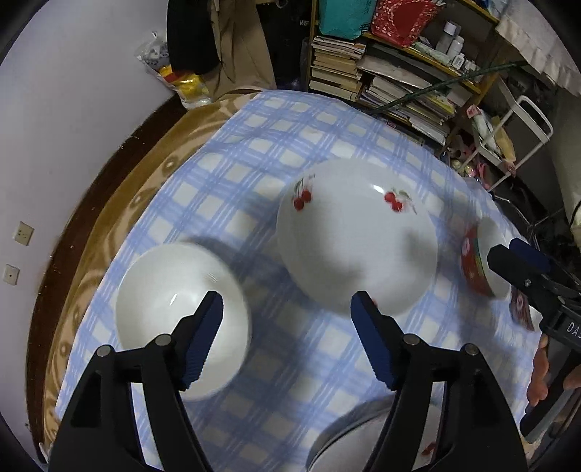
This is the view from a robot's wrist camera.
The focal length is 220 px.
Estimate the true distance between pixel (266, 45) and pixel (390, 333). I need it in millimeters.
930
Next: pixel (223, 84) or pixel (390, 333), which is closer to the camera?
pixel (390, 333)
Estimate how far pixel (296, 296) lies from pixel (252, 222) in the physical scene. I need it in millimeters.
93
Which is farther out, pixel (252, 222) or pixel (266, 45)?
pixel (266, 45)
